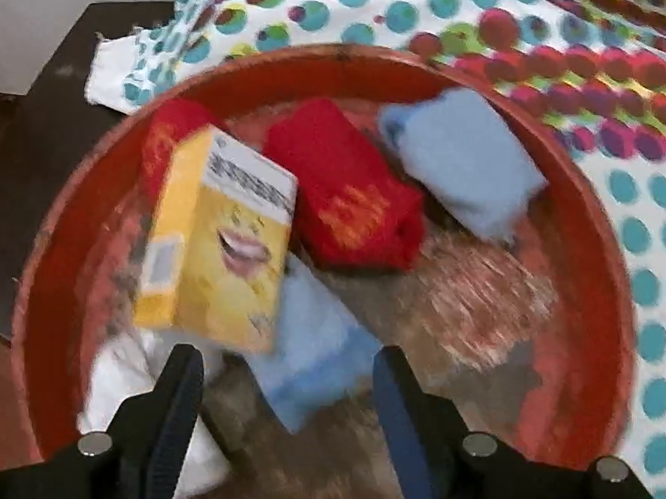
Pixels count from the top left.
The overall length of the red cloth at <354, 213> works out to 0.102 m.
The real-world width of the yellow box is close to 0.058 m.
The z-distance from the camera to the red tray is 0.190 m.
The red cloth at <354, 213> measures 0.058 m across.
